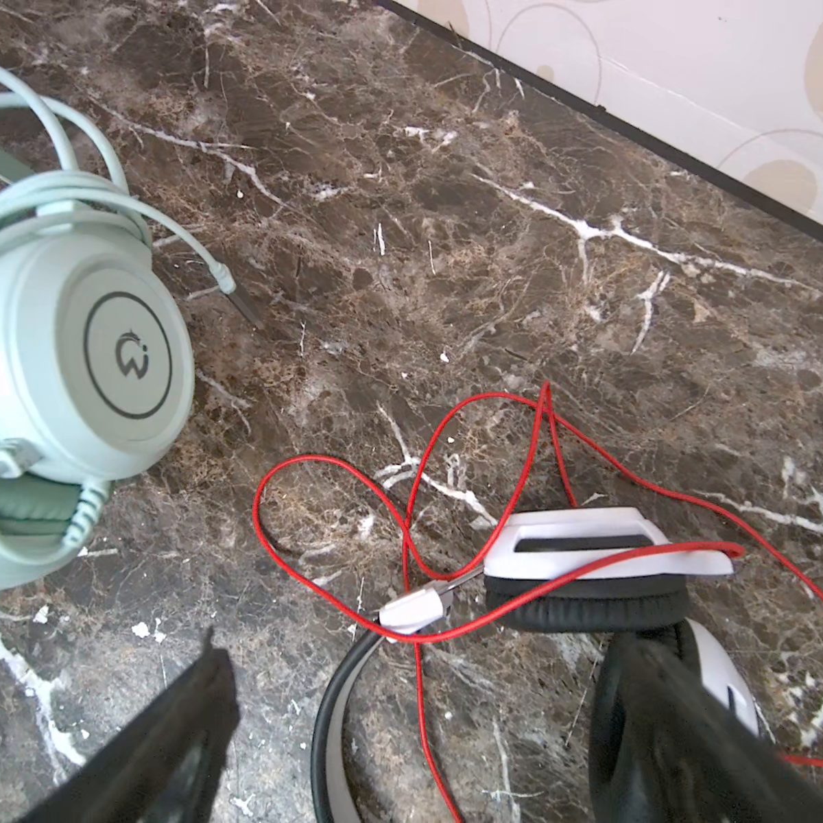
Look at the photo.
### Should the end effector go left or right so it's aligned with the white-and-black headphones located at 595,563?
My answer: right.

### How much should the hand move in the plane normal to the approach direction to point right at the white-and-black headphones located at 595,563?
Move the gripper 0.073m right and 0.059m down.

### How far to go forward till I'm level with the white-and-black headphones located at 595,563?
0.087m forward.

